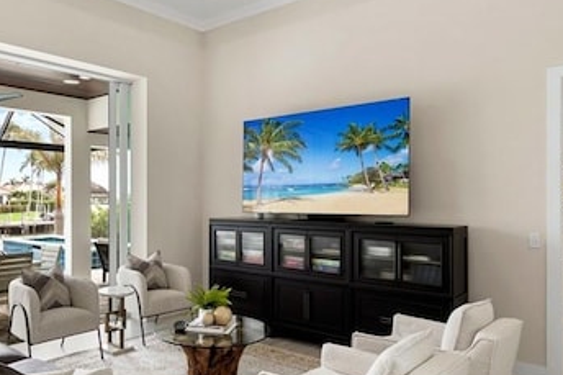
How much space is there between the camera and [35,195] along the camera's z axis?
818 cm

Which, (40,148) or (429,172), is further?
(40,148)

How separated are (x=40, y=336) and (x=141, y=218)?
206cm

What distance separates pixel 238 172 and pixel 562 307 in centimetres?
340

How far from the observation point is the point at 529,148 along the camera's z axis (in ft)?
13.8

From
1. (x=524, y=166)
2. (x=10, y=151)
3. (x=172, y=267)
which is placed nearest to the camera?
(x=524, y=166)

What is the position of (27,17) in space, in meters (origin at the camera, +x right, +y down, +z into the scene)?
(-2.40, -1.61, 4.26)

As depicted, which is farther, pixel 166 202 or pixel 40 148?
pixel 40 148

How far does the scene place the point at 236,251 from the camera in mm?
5249

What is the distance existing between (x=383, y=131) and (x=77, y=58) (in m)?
3.11

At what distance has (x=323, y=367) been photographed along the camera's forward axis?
296 centimetres

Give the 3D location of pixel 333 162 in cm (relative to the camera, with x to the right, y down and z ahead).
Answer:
(47, -23, 485)

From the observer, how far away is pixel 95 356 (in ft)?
13.5

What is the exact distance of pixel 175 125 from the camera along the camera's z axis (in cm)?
588

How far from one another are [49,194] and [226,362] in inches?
253

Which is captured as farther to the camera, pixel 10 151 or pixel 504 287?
pixel 10 151

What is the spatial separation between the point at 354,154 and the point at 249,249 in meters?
1.47

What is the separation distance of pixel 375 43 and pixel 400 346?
3.46 m

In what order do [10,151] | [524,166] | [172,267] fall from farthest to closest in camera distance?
[10,151] > [172,267] > [524,166]

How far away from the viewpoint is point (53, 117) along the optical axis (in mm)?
7842

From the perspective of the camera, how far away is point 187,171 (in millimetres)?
6016

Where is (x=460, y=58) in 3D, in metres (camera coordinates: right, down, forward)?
(1.51, -1.12, 4.53)

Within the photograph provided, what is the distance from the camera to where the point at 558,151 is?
409 cm
